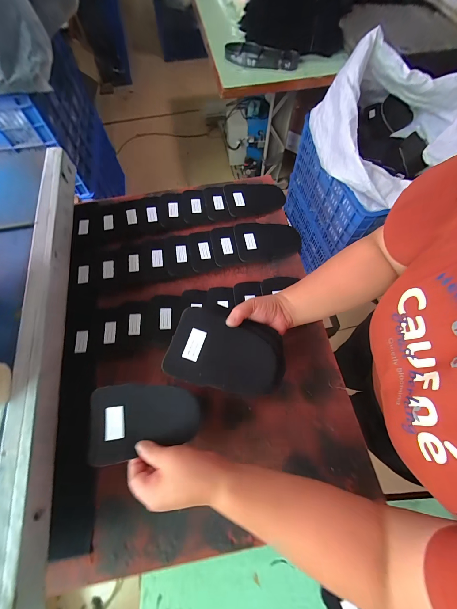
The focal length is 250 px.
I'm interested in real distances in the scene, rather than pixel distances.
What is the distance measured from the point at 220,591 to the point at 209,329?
42.3cm

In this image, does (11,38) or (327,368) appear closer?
(327,368)

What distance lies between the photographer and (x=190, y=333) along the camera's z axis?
13.64 inches

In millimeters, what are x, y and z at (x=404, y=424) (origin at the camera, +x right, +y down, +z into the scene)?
(185, 127, 264)

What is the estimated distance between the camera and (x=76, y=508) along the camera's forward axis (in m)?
0.42

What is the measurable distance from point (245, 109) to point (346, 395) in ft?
4.95

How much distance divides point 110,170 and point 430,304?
1673 millimetres

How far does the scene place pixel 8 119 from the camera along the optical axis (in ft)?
2.66

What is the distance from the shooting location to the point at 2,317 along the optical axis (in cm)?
36.3

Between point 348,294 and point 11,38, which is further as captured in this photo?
point 11,38

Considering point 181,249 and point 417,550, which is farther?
point 181,249

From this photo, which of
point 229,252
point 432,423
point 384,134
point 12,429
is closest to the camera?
point 432,423

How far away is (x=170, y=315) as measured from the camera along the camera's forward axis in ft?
1.57

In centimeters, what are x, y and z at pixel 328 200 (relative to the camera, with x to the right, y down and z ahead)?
(42.4, -43.9, 106.2)

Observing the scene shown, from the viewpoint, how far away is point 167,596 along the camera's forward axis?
1.296 feet

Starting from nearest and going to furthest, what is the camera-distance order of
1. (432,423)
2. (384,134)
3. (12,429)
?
(432,423) < (12,429) < (384,134)

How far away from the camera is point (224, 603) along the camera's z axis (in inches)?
15.43

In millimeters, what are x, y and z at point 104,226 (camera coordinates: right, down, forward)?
(-279, -177, 566)

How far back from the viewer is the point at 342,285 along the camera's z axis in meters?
0.39

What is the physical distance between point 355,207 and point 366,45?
45.9cm

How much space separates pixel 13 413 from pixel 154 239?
38.2 centimetres

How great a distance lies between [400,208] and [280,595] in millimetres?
601

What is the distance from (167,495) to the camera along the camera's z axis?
0.28 metres
